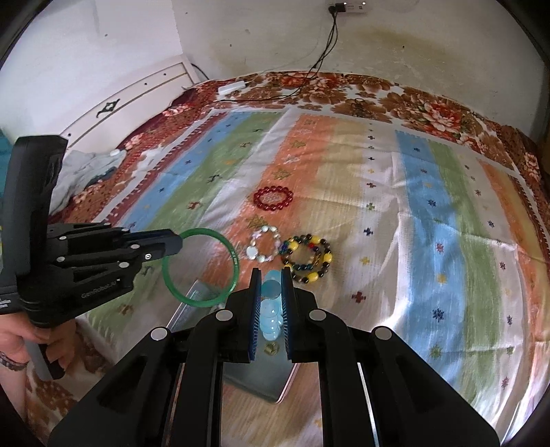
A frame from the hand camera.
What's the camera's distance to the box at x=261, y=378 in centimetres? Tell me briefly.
The box at x=261, y=378 sits about 20.2 centimeters away.

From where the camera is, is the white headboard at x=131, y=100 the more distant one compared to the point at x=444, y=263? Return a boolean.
True

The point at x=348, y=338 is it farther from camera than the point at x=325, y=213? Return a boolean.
False

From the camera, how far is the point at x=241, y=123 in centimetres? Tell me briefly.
It's about 64.3 centimeters away.

